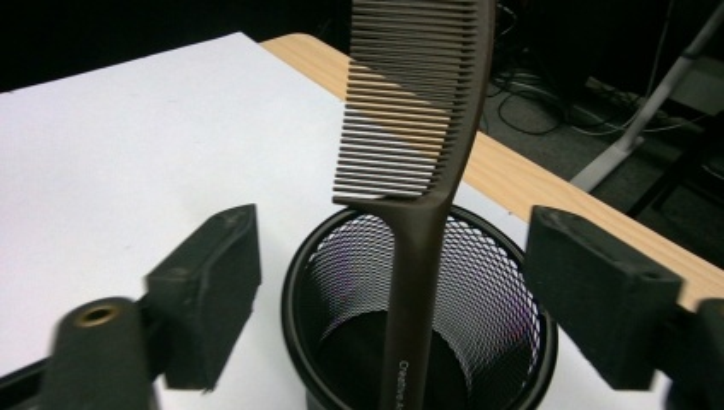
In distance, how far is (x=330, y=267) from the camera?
0.515 feet

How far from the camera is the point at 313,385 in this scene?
0.104 metres

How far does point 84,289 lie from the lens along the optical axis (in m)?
0.222

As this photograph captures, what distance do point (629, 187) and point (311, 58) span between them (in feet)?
4.208

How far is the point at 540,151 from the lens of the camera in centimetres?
139.3

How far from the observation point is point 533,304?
0.410ft

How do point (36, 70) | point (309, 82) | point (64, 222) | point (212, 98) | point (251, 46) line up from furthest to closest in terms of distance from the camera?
point (36, 70), point (251, 46), point (309, 82), point (212, 98), point (64, 222)

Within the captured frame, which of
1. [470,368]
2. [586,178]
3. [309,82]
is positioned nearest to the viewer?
[470,368]

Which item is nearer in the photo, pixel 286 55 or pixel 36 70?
pixel 286 55

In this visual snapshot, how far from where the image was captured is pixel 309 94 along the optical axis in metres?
0.384

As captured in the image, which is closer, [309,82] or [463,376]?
[463,376]

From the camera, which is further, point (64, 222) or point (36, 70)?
point (36, 70)

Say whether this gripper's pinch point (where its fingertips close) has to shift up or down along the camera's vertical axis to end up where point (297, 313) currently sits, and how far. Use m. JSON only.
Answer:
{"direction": "down", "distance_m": 0.028}

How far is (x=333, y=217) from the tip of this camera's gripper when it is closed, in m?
0.034

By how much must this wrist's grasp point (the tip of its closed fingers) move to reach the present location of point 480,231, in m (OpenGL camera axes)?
(0.037, -0.004, -0.029)

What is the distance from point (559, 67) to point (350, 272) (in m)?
1.640

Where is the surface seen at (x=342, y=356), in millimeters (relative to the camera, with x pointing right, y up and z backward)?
(-10, -80, -194)

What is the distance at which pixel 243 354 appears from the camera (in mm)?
201

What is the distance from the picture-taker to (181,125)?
0.335 m

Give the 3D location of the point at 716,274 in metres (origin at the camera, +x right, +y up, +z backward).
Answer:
(0.266, -0.052, -0.276)

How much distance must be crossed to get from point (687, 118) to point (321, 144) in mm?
1717

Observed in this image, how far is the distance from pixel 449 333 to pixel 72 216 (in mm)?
265

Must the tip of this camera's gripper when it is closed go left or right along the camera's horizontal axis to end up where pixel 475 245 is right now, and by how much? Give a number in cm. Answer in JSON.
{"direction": "right", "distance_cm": 3.6}

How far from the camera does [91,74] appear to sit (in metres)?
0.382

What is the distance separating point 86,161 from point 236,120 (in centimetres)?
12.4

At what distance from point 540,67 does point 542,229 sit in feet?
6.026

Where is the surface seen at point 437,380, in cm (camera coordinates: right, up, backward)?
(3.9, -9.0, -19.0)
